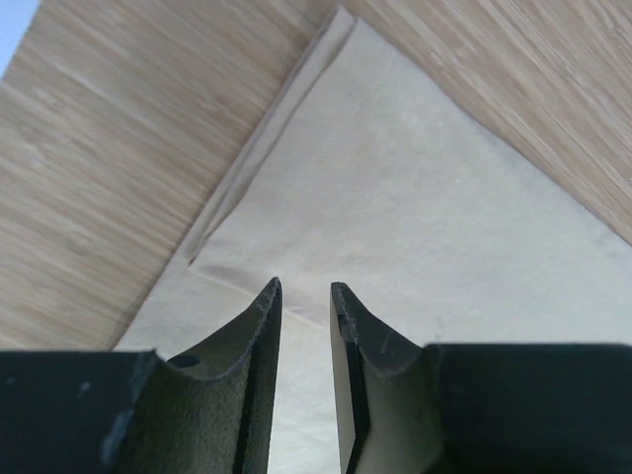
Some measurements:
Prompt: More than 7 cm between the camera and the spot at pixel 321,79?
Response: yes

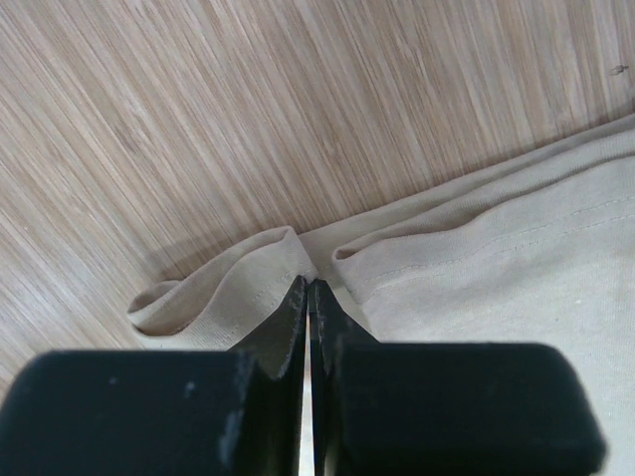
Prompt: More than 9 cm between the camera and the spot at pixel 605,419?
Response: yes

